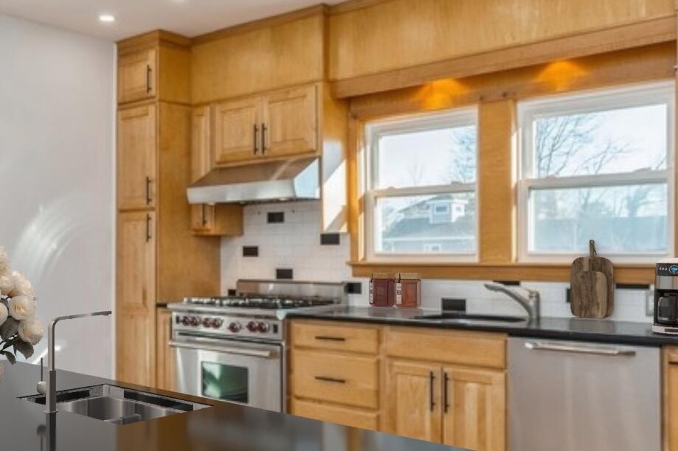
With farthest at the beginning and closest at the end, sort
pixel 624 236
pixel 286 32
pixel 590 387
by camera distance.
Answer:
pixel 286 32
pixel 624 236
pixel 590 387

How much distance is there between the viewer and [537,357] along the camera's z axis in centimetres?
359

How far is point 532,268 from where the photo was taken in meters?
4.29

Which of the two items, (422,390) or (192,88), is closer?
(422,390)

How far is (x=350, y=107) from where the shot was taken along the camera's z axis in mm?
4972

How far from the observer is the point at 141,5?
466 centimetres

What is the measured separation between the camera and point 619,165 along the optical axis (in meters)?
4.16

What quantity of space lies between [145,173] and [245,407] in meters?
3.40

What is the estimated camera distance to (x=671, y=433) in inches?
130

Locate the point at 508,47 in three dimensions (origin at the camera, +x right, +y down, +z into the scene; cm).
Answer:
(84, -90, 415)

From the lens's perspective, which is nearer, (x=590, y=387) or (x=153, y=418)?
(x=153, y=418)

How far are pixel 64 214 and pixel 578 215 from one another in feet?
10.5

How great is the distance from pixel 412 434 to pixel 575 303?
3.50ft

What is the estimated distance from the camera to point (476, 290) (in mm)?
4501

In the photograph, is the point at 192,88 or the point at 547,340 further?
the point at 192,88

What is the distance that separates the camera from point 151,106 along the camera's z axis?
5172 millimetres

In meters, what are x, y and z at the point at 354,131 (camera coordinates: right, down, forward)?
(0.08, -0.59, 4.96)

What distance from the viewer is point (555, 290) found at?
4237mm

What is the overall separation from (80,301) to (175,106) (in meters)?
1.50

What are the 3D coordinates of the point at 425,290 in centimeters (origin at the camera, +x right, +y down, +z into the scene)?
(49, 39, 467)

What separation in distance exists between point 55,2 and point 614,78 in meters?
3.16

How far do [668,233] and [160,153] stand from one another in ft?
10.0

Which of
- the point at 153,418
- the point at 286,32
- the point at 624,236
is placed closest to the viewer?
the point at 153,418
